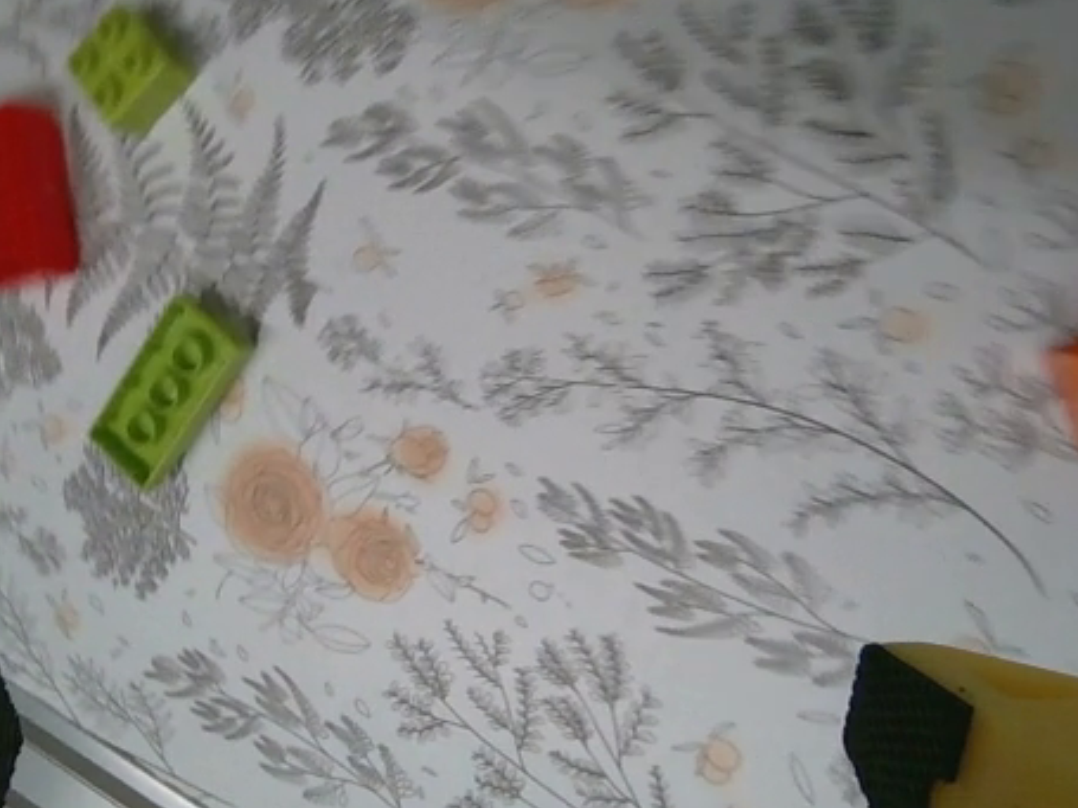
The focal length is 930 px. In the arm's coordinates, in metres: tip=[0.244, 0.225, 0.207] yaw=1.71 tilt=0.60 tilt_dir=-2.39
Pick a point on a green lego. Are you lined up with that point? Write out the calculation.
Green lego: pixel (190, 358)
Where the gripper would land if lowered straight down: (667, 484)
Offset right in the picture ≈ -0.157 m
Offset up in the picture ≈ 0.041 m
Picture right, in the arm's axes = (cos(yaw), sin(yaw)) = (cos(1.71), sin(1.71)) = (-0.139, 0.990)
Picture up, in the arm's axes = (-sin(yaw), cos(yaw)) = (-0.990, -0.139)
Move = offset right × picture right + offset up × picture up = -0.157 × (-0.139, 0.990) + 0.041 × (-0.990, -0.139) = (-0.019, -0.161) m
Target = tip + move = (0.244, 0.225) + (-0.019, -0.161) = (0.225, 0.064) m
Length of the move = √((-0.019)² + (-0.161)²) = 0.162 m
Lined up (within 0.02 m)? 0.162 ≥ 0.02, so no
